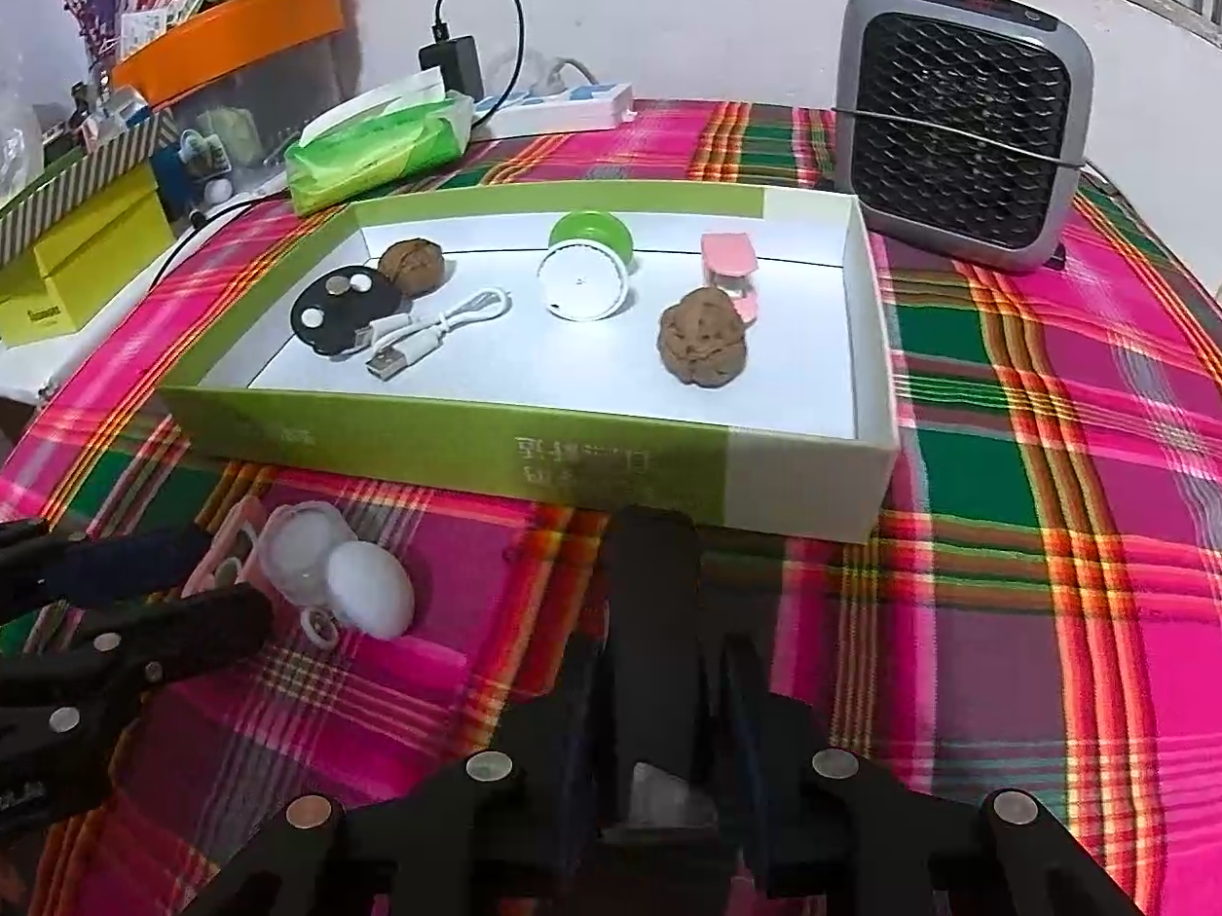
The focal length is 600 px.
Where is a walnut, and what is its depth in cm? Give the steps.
Position in the image: (703, 349)
Edges: (680, 300), (724, 384)
Size in the image = √((724 - 680)² + (384 - 300)²) = 95 px
Actual size ≈ 2.8 cm
Depth = focal length × actual size / size in the image = 600 × 2.8 / 95 = 17.7 cm
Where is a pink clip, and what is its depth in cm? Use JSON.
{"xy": [730, 262], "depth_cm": 19.4}
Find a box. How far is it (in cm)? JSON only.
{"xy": [790, 464], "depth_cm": 12.8}
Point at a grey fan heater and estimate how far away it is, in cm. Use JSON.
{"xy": [962, 91], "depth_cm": 18.1}
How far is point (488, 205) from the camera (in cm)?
24.0
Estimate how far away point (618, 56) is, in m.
0.464
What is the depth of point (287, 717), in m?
0.123
